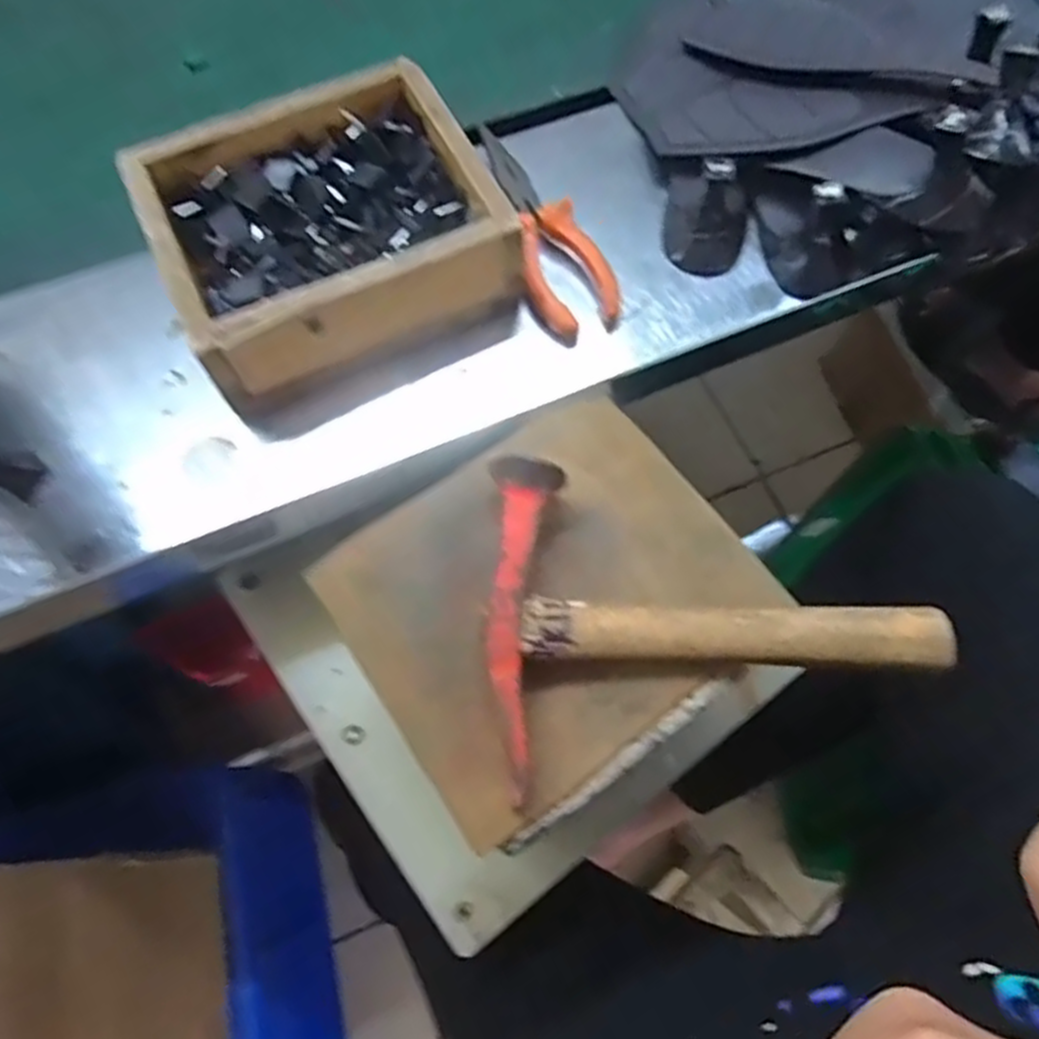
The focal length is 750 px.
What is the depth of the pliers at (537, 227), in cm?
46.0
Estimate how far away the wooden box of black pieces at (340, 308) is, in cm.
43.1
